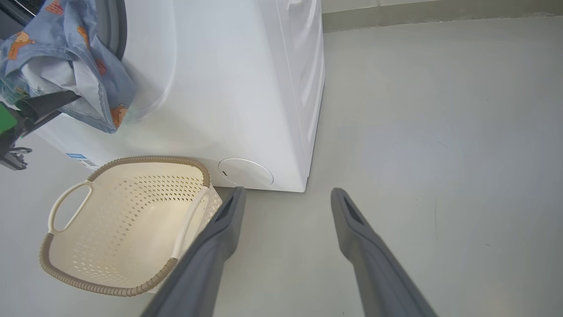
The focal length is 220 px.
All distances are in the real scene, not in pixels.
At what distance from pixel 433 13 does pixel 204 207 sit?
2.780 ft

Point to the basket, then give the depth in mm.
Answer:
(132, 220), 460 mm

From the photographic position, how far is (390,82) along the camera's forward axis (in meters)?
0.54

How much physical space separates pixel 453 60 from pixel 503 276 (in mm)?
517

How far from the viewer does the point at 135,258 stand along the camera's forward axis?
41.4 cm

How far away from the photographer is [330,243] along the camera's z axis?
34.1 cm

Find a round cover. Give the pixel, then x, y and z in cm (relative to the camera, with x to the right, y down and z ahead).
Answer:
(246, 172), at (-6.1, 2.4, 37.9)

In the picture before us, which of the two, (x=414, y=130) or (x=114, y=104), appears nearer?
(x=114, y=104)

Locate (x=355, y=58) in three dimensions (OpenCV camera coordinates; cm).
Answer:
(22.2, -30.0, 63.9)

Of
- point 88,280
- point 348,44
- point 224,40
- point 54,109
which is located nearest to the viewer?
point 224,40

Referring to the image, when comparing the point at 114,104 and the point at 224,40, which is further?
the point at 114,104

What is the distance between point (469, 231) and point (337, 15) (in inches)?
27.67

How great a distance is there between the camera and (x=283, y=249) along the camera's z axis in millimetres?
352

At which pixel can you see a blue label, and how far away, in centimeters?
(76,156), 46.8 centimeters

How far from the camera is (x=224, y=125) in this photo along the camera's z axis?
29.0 centimetres

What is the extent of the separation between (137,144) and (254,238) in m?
0.26

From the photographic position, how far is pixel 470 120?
418mm

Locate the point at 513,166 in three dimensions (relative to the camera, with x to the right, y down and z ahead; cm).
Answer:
(38.9, 1.2, 34.3)

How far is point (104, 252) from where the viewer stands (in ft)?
1.31

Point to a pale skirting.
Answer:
(440,10)

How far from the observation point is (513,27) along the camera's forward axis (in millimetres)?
571
